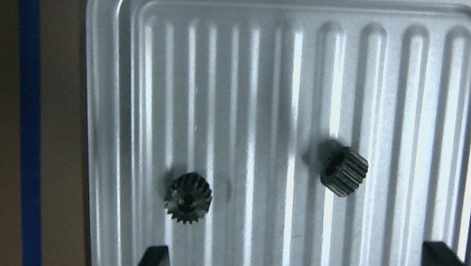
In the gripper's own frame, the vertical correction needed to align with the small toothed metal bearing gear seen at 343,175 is 22 millimetres up.
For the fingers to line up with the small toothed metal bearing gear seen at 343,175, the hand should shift 25 millimetres right.
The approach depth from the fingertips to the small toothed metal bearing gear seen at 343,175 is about 32 millimetres.
